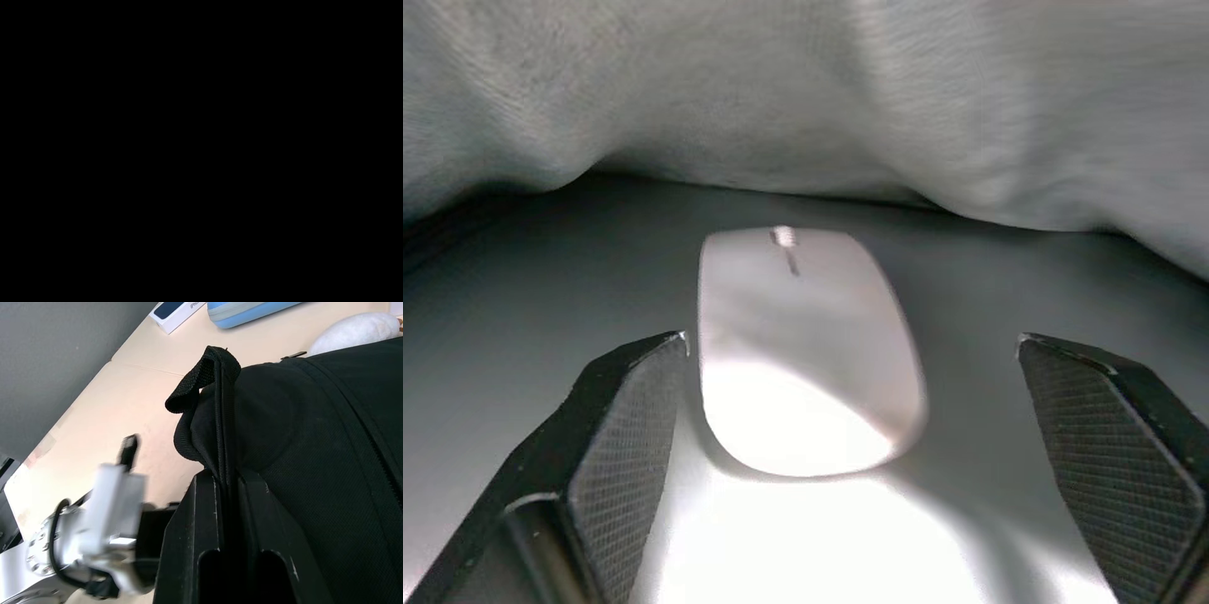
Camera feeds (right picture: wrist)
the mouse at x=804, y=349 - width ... 6 centimeters
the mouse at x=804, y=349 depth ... 12 centimeters
